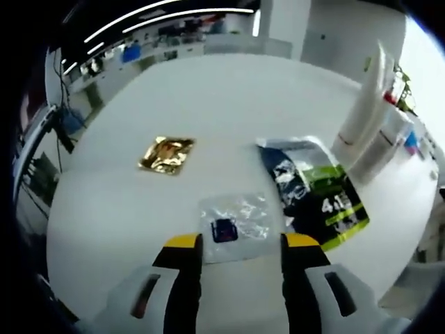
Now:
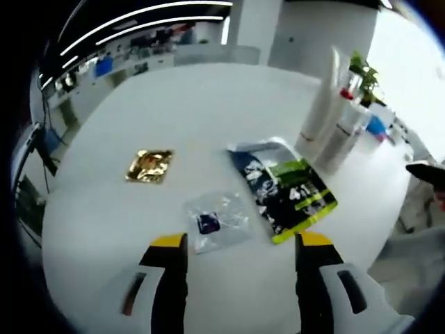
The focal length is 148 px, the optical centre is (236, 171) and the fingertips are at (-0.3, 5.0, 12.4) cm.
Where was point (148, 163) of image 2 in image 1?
[166, 151]
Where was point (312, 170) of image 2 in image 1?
[347, 178]
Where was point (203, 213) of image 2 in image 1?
[221, 217]
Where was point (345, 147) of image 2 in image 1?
[385, 157]
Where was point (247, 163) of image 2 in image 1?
[278, 162]
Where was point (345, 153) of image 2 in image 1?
[383, 163]
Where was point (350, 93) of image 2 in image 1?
[392, 97]
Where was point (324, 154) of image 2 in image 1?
[363, 161]
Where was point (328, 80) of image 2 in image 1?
[374, 81]
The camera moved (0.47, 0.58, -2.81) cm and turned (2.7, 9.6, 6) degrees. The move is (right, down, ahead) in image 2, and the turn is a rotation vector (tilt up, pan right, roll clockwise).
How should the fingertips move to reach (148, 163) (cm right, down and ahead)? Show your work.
Same point in image 1: (166, 151)
Lens distortion: too large to triangulate
Depth: about 19.6 cm
Right of the camera: about -13.3 cm
Down from the camera: about -1.1 cm
Offset = (right, down, depth) - fingertips = (-13.3, -1.1, 19.6) - (-0.3, 5.0, 12.4) = (-13.0, -6.1, 7.2) cm
Between the fingers? no
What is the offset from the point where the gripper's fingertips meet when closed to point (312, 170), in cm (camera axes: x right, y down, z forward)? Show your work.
Same point in image 1: (347, 178)
Lens distortion: too large to triangulate
Depth: about 21.2 cm
Right of the camera: about 12.0 cm
Down from the camera: about -0.1 cm
Offset = (right, down, depth) - fingertips = (12.0, -0.1, 21.2) - (-0.3, 5.0, 12.4) = (12.3, -5.1, 8.8) cm
Between the fingers? no
